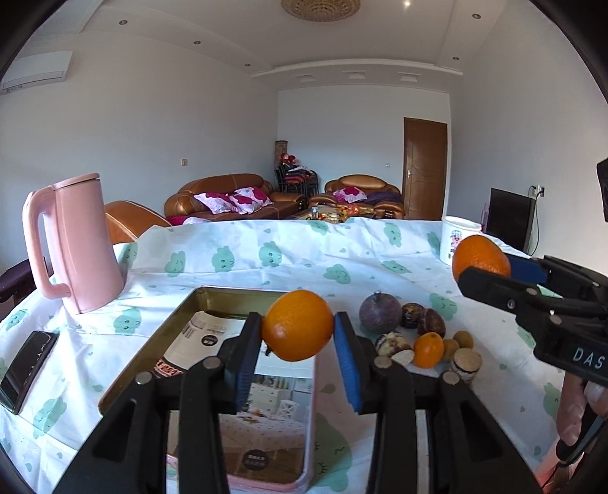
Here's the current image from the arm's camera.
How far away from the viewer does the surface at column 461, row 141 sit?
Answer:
Approximately 9.0 feet.
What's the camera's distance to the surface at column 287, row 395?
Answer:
Approximately 0.6 feet.
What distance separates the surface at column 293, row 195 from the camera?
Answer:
Approximately 12.2 feet.
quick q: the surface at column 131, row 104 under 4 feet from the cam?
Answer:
No.
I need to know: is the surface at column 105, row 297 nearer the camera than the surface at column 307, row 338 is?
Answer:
No.
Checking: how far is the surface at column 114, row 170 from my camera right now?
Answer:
Approximately 5.5 feet.
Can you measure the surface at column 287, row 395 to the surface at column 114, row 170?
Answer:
Approximately 8.5 feet.
